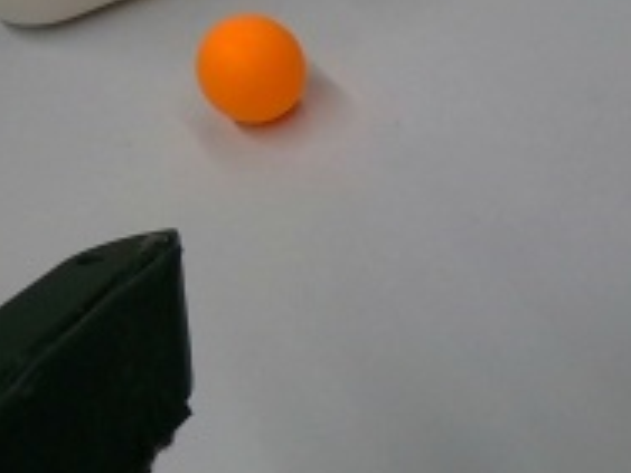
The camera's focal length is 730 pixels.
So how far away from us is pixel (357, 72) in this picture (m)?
Approximately 0.305 metres.
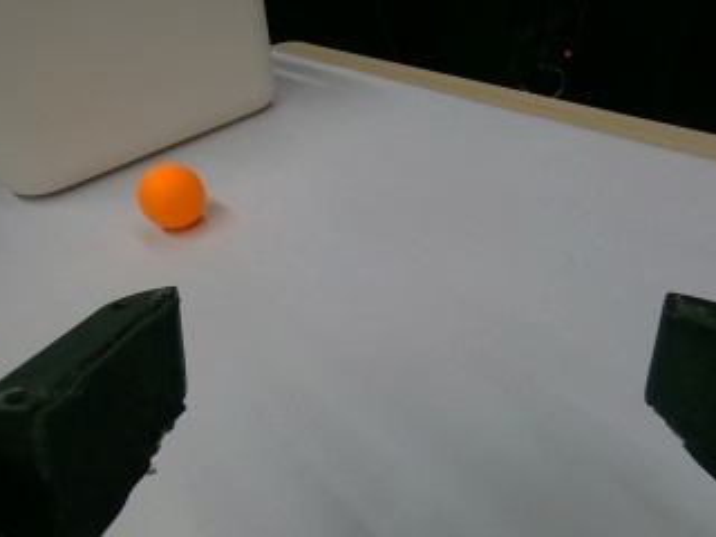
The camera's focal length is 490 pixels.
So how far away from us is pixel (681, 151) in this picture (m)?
Approximately 0.344 metres.
